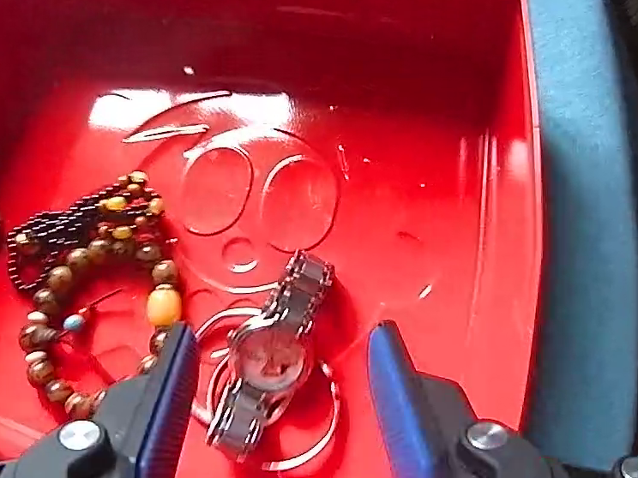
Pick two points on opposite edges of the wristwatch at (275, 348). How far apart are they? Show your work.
True span ≈ 7.9 cm
Edges: (207, 441), (333, 270)
Apparent span = √((333 − 207)² + (441 − 270)²) = 212 px
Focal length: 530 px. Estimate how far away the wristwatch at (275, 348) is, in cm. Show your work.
Distance = focal length × true span ÷ apparent span = 530 × 7.9 ÷ 212 = 19.8 cm
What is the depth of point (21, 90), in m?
0.260
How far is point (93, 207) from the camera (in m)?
0.215
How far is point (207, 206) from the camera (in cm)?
22.9
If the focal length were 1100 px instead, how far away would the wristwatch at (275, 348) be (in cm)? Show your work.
Distance = focal length × true span ÷ apparent span = 1100 × 7.9 ÷ 212 = 41.0 cm
